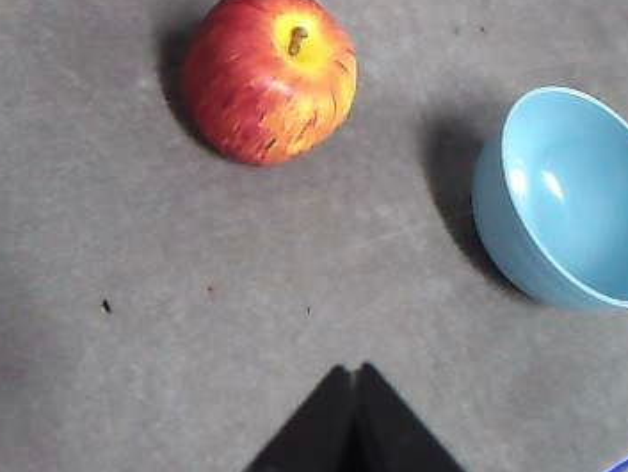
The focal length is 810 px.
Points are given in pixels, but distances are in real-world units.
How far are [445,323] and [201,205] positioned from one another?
133mm

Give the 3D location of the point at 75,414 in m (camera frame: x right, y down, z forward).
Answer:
(-0.085, 0.064, 0.300)

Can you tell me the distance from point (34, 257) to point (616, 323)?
1.034 ft

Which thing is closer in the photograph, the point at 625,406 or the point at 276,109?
the point at 276,109

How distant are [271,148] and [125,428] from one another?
0.417ft

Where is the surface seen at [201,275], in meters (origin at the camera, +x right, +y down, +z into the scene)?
(-0.047, 0.016, 0.345)

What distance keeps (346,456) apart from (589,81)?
0.49m

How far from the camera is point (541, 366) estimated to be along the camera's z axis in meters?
0.42

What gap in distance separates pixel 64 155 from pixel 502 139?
20.0cm

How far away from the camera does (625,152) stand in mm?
442

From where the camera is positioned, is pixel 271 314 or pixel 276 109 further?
pixel 271 314

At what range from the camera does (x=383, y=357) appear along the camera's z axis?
1.220 feet

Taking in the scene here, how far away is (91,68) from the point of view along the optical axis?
0.36m

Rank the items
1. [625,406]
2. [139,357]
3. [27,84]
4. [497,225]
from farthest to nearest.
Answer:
1. [625,406]
2. [497,225]
3. [27,84]
4. [139,357]

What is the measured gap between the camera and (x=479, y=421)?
1.259 feet

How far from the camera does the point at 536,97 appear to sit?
41.2 cm

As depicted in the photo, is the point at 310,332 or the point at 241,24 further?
the point at 310,332

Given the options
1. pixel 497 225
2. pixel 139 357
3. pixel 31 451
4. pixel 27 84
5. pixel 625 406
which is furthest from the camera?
pixel 625 406

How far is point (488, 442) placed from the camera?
0.38 m

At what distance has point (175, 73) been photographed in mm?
378

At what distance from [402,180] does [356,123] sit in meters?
0.04

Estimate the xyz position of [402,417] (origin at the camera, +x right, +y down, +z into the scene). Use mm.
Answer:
(11, 22, 101)

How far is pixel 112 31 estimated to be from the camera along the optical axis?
0.37 meters
